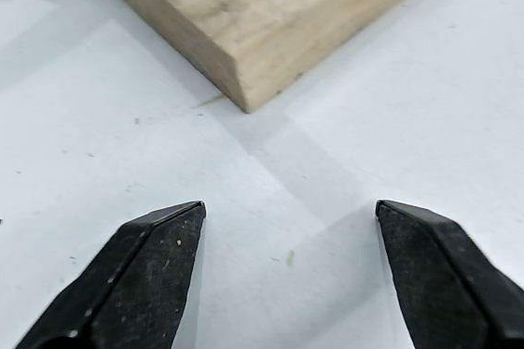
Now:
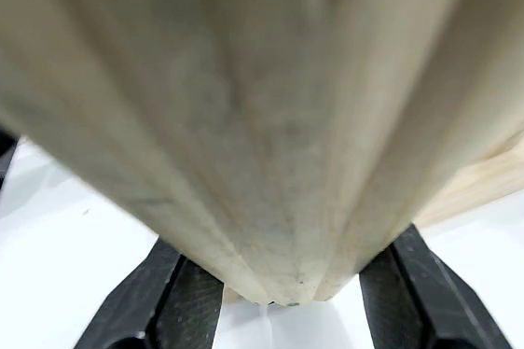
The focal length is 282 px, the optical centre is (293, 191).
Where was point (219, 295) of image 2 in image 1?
on the gripper
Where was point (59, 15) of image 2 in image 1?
out of view
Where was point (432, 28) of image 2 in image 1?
out of view
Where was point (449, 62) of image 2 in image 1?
out of view
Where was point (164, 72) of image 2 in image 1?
out of view
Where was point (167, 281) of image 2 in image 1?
on the gripper
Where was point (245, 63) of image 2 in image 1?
out of view
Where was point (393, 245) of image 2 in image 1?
on the gripper
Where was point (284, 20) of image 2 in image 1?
out of view
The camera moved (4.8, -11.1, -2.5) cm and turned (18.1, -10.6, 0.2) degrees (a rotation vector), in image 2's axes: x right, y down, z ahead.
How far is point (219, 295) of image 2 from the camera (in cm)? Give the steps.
Same point in image 1: it moves with the camera, so can't triangulate
Depth by eye ~ 8.2 cm
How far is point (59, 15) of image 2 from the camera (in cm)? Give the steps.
Same point in image 1: out of view, so can't triangulate
Depth by eye ~ 3.7 cm
